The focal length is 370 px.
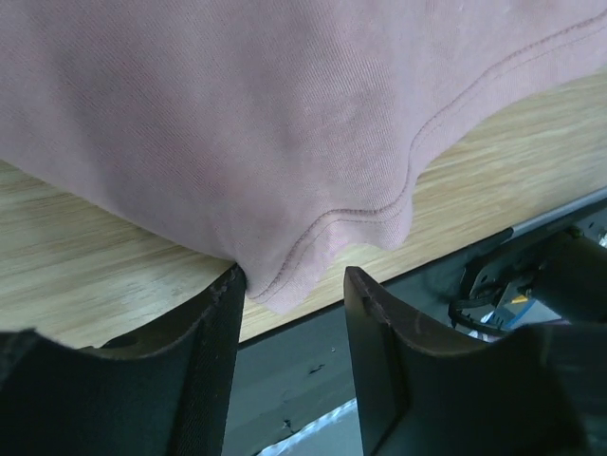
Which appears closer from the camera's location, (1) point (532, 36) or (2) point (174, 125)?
(2) point (174, 125)

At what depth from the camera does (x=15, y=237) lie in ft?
0.330

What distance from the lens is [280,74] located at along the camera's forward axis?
0.343ft

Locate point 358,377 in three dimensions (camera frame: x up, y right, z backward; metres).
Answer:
(-0.047, 0.017, -0.119)

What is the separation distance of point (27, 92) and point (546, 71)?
0.185m

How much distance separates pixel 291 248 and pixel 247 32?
0.076m

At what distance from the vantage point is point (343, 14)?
9.9cm

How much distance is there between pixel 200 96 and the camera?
0.101m

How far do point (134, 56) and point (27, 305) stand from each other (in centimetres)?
8.2

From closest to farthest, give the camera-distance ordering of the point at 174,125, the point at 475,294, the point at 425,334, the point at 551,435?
the point at 551,435 < the point at 425,334 < the point at 174,125 < the point at 475,294

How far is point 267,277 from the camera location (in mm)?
146

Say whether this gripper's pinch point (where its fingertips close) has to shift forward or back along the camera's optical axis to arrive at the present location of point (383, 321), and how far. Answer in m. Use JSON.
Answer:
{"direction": "back", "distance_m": 0.059}

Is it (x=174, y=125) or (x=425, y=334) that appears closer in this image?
(x=425, y=334)

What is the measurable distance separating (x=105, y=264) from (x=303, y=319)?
0.102m

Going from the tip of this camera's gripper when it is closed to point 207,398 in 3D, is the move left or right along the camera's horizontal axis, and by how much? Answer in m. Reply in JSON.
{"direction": "left", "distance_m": 0.020}

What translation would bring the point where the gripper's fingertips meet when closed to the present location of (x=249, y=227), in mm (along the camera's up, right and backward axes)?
(19, -16, 19)

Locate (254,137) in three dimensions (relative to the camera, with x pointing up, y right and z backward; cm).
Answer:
(2.8, -1.5, -11.4)

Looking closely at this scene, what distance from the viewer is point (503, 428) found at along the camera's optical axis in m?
0.044

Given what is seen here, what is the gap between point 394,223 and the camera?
0.501ft

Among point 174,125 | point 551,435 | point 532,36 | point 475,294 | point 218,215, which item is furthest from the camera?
point 475,294

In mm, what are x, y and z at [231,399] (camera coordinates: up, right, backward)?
(-87, -37, -190)

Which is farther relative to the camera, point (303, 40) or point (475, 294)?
point (475, 294)

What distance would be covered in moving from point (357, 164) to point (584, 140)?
207mm

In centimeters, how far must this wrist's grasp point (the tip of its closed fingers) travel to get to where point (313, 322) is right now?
5.4

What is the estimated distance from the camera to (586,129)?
238 mm

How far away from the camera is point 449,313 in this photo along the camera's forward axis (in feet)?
0.915
